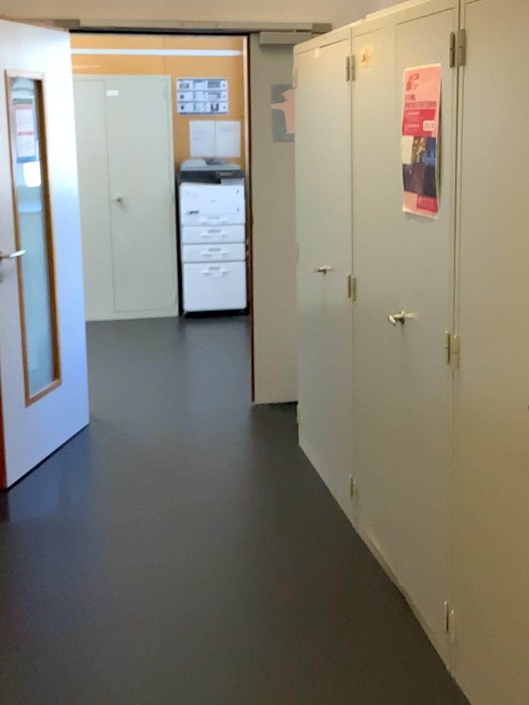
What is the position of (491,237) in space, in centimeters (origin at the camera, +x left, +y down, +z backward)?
(-55, -28, -233)

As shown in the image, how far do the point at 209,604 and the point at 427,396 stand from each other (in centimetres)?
101

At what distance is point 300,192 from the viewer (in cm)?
431

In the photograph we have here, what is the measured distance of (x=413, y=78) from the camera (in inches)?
110

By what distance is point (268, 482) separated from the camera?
14.0 feet

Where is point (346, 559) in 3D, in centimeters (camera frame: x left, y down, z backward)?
(-29, 74, -353)

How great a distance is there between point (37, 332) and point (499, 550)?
9.16 feet

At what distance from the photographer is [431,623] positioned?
2989 millimetres

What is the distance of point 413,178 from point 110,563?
1744 millimetres

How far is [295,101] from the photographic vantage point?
4203 millimetres

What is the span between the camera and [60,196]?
4600 millimetres

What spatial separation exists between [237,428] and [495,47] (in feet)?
10.1

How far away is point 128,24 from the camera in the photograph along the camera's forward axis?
4.75 meters

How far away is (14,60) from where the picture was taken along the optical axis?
416 cm

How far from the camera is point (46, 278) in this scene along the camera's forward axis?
15.2 ft

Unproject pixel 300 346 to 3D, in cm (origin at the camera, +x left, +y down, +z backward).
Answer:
(-17, -3, -460)

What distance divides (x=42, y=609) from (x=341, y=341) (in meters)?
1.54
